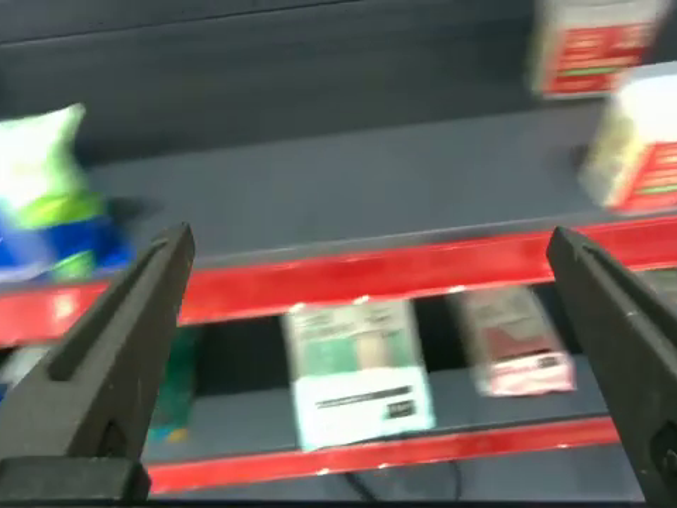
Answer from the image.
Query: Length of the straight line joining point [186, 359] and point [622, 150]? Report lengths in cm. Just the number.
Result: 59.7
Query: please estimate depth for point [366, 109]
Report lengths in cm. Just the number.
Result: 45.2
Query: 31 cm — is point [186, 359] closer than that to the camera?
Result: no
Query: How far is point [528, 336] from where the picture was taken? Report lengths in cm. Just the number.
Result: 67.0
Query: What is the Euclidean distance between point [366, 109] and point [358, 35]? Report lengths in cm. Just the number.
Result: 11.9
